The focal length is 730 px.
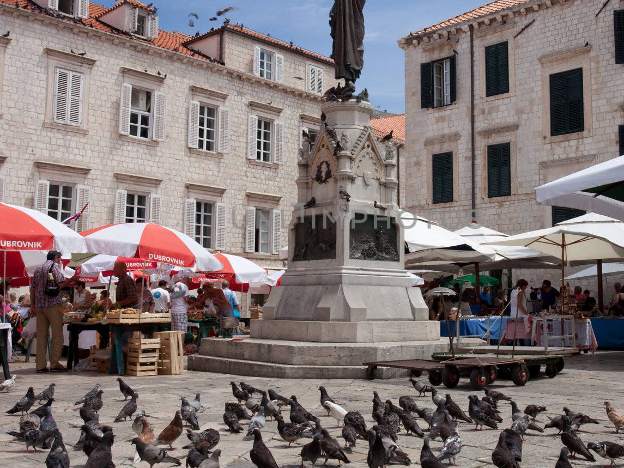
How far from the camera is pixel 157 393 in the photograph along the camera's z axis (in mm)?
8469

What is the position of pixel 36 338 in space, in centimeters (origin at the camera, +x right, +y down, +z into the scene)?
(-421, 159, 1152)

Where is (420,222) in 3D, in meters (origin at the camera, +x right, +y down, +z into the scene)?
(2.68, -0.30, 17.92)

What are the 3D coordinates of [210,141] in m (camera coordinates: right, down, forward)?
(-3.99, -3.65, 29.12)

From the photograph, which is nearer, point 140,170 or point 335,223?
point 335,223

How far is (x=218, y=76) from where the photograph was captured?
29.1m

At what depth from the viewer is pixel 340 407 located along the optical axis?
601 cm

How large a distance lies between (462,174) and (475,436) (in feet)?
69.6

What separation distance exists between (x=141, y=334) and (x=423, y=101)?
1888 centimetres

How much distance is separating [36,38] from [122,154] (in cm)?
466

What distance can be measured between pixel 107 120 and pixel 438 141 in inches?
468

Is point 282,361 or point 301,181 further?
point 301,181

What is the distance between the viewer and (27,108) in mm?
23804

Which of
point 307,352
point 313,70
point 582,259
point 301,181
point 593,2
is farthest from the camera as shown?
point 313,70

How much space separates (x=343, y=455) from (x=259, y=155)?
26.5 m

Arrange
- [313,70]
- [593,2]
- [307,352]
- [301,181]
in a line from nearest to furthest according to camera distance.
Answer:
[307,352] → [301,181] → [593,2] → [313,70]

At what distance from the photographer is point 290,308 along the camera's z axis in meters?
11.3

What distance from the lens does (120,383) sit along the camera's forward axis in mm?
7617

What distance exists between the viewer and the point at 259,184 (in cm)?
3045

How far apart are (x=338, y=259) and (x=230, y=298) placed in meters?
8.20

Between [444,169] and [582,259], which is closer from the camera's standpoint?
[582,259]

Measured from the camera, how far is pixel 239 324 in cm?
1701

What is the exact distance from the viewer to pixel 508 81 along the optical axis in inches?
995
